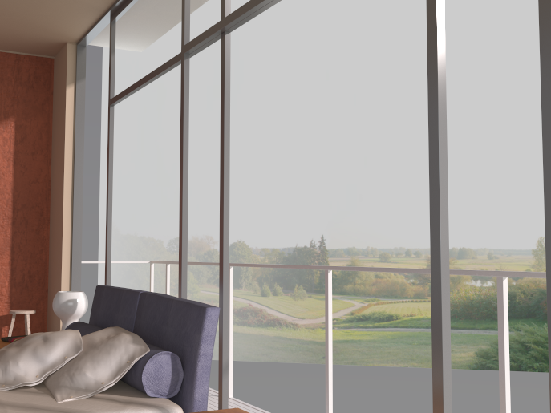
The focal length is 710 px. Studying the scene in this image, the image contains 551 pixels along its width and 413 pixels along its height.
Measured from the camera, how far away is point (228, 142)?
3.87 metres

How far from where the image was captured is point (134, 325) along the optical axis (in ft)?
11.7

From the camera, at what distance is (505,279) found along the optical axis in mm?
3096

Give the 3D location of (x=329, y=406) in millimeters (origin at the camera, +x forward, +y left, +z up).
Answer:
(4199, -313, -1174)

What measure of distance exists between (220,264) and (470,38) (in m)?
20.7

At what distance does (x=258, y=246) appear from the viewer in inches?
923

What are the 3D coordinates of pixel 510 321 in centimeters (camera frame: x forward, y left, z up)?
(2196, -712, -348)

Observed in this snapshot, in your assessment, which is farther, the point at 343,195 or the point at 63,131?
the point at 343,195

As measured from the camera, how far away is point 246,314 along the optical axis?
23.4m

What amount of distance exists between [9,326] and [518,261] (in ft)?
59.7

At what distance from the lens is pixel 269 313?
2326 centimetres

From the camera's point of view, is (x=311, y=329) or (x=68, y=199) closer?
(x=68, y=199)

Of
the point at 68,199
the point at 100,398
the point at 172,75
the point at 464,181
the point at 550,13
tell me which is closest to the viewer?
the point at 550,13

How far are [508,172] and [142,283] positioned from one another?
12.4m

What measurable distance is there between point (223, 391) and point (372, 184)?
19.6 m

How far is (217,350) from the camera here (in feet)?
77.0

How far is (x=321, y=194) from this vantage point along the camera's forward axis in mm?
23216

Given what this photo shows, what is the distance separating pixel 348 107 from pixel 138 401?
2105 cm

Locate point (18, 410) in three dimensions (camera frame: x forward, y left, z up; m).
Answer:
(2.61, 0.96, -0.76)

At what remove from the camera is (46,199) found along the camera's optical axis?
23.1 ft

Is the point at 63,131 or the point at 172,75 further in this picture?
the point at 172,75

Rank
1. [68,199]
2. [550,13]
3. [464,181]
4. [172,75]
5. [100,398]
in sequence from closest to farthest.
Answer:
[550,13] → [100,398] → [68,199] → [464,181] → [172,75]

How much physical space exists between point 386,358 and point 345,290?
2449 mm
